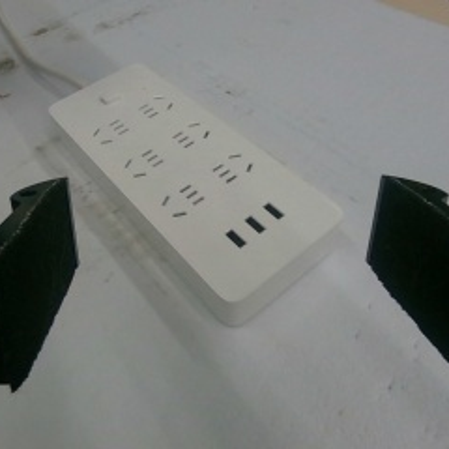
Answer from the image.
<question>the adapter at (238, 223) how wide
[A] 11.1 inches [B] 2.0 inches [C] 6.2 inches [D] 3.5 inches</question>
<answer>D</answer>
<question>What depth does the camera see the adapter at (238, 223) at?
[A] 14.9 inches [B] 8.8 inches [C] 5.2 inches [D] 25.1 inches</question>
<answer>B</answer>
